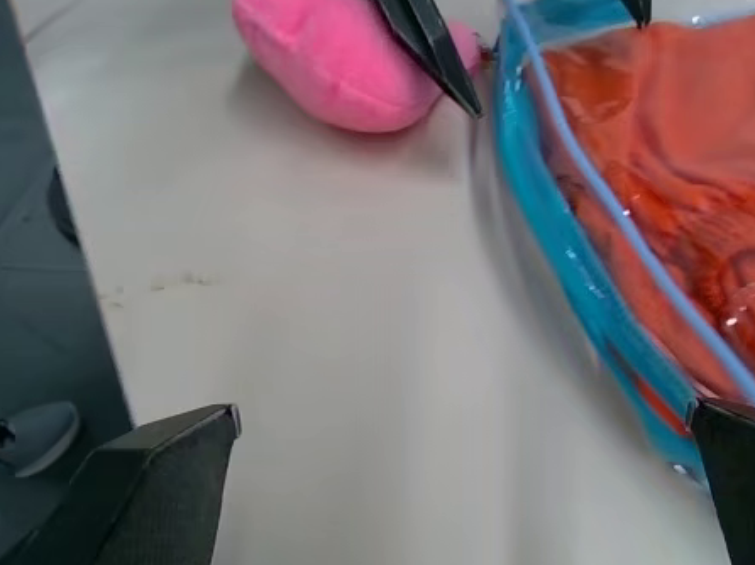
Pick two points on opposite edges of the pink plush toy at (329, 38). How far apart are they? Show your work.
Real size ~ 4.7 cm
Edges: (274, 77), (375, 6)
Size in pixels = sqrt((375 - 274)**2 + (77 - 6)**2) = 123 px
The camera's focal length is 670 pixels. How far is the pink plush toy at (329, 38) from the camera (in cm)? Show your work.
Distance from the camera = focal length * real size / size in pixels = 670 * 4.7 / 123 = 25.6 cm
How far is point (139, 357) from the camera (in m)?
0.22
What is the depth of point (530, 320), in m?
0.24
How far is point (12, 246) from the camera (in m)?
1.02
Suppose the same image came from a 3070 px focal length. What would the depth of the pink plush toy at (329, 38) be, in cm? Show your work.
Distance from the camera = focal length * real size / size in pixels = 3070 * 4.7 / 123 = 117.3 cm
